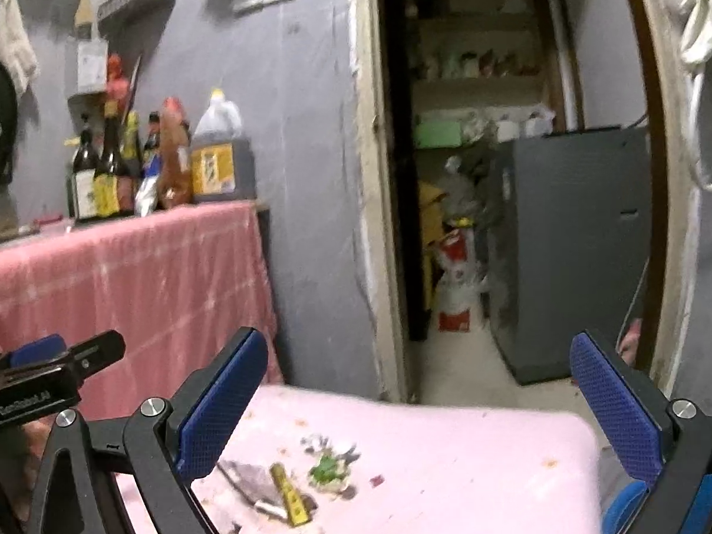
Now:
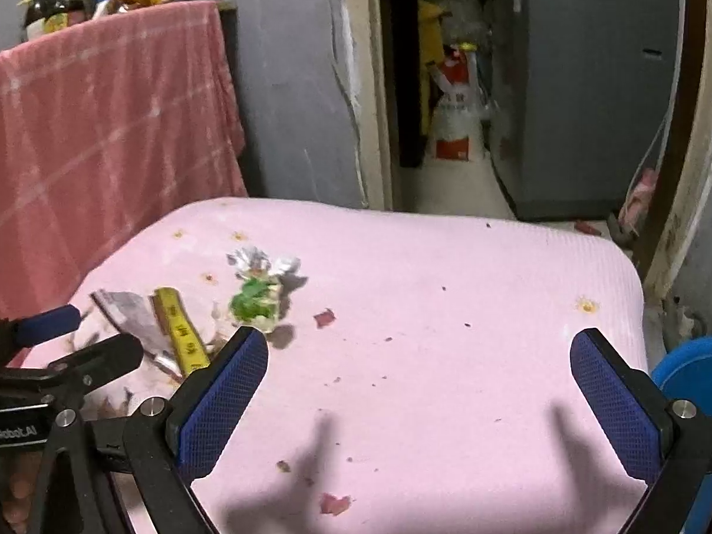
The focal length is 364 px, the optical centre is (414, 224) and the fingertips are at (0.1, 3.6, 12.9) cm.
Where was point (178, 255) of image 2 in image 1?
[253, 432]
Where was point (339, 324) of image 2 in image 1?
[387, 484]
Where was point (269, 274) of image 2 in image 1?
[335, 453]
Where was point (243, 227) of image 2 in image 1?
[303, 415]
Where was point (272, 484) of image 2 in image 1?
out of view
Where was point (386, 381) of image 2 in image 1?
[422, 515]
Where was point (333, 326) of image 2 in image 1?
[383, 485]
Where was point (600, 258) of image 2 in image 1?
[563, 431]
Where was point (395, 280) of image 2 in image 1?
[422, 454]
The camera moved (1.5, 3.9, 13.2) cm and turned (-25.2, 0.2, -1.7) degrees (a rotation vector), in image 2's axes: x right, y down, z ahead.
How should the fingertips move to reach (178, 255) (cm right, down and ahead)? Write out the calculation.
Match in image 1: (253, 432)
Lens distortion: significant, but it mostly cancels in the depth
Corrected for the turn = (253, 432) rotated by (25.2, -0.2, 1.7) degrees = (269, 249)
Disparity in x = 269 - 178 = 91 px
Pixels from centre = 269 - 414 = -145 px
Depth = (focal length × move right - pixels from centre × move ahead) / disparity = (364 × 1.5 - (-145) × 13.2) / 91 = (546 - (-1914)) / 91 = 2460 / 91 = 27.0 cm
Right of the camera ≈ -20.7 cm
Down from the camera ≈ 2.7 cm
Offset = (right, down, depth) - fingertips = (-20.7, 2.7, 27.0) - (0.1, 3.6, 12.9) = (-20.8, -0.9, 14.1) cm
If I closed now, would that point be between the fingertips? no
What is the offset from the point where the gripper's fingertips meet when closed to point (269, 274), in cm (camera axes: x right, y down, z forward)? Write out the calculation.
Match in image 1: (335, 453)
Lens distortion: too large to triangulate
Depth by eye ≈ 22.1 cm
Right of the camera ≈ -9.4 cm
Down from the camera ≈ 3.2 cm
Offset = (right, down, depth) - fingertips = (-9.4, 3.2, 22.1) - (0.1, 3.6, 12.9) = (-9.5, -0.4, 9.2) cm
If I closed now, would that point be between the fingertips? no
